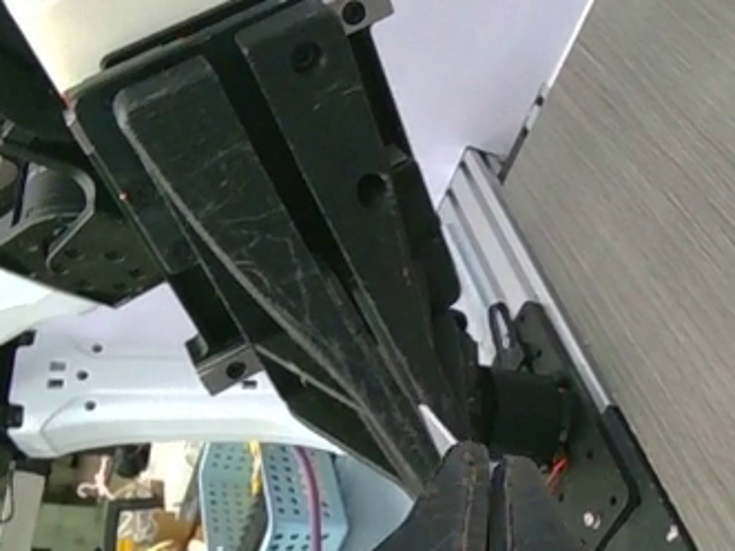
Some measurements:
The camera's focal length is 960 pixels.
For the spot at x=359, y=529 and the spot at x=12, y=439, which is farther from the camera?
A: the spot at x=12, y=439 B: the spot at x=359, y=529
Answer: B
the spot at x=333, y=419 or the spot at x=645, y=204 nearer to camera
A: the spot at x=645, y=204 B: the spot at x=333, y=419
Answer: B
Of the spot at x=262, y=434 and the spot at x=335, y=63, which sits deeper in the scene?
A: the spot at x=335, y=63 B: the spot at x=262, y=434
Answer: B
